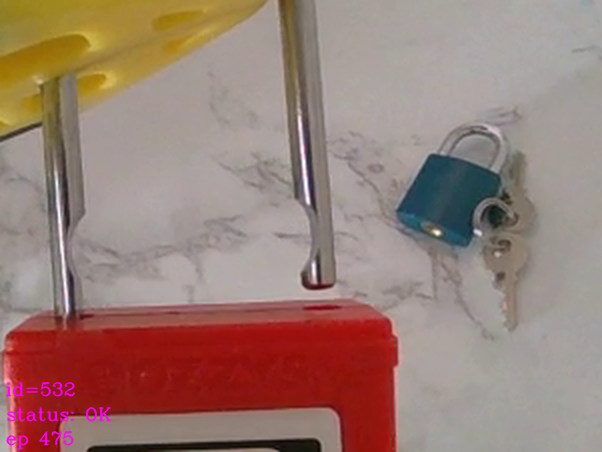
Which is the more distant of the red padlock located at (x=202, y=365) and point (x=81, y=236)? Point (x=81, y=236).
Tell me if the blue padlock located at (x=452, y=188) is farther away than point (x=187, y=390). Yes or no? Yes.
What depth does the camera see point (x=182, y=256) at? 28 centimeters.
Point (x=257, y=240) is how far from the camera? 28 centimeters.
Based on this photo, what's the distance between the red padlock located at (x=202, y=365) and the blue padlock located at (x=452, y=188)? 19 centimeters.
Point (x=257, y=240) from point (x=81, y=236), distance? 7 centimeters.
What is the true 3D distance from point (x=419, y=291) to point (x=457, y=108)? 7 centimeters.
